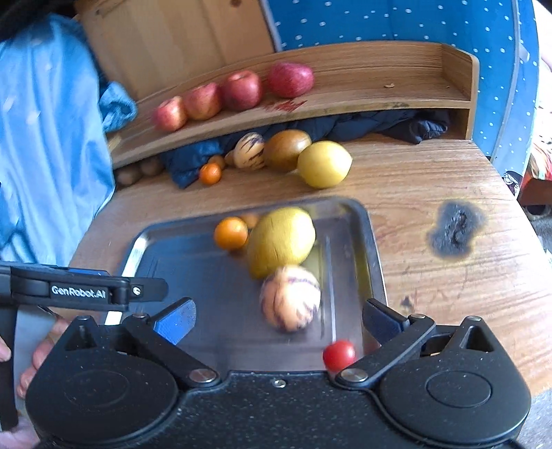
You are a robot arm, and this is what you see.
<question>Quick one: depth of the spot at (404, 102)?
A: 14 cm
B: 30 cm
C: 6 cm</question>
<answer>B</answer>
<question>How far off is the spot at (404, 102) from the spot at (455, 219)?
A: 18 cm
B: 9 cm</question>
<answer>A</answer>
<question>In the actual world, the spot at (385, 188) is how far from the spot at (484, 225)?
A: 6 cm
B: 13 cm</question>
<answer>B</answer>
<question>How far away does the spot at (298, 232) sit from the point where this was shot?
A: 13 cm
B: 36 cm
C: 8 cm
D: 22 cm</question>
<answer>D</answer>
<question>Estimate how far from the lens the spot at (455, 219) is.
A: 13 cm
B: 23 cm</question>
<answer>B</answer>
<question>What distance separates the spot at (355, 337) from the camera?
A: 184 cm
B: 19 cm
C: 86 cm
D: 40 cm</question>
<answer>B</answer>
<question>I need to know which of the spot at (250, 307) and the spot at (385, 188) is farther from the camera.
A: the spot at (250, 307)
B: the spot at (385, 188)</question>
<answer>B</answer>
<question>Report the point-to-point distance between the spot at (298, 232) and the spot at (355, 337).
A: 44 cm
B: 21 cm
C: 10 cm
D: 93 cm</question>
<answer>C</answer>
